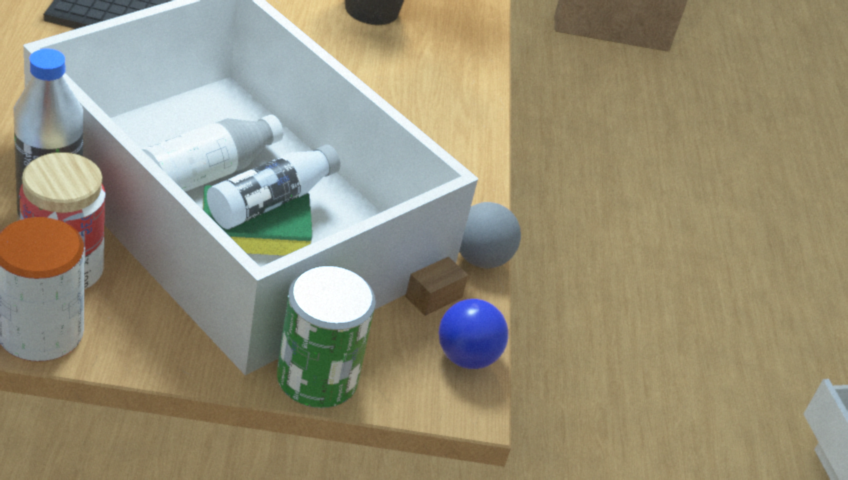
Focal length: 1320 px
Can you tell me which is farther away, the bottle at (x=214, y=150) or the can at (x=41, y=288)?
The bottle.
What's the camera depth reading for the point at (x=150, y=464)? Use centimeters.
222.3 cm.
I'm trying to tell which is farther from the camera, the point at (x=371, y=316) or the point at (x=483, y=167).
The point at (x=483, y=167).
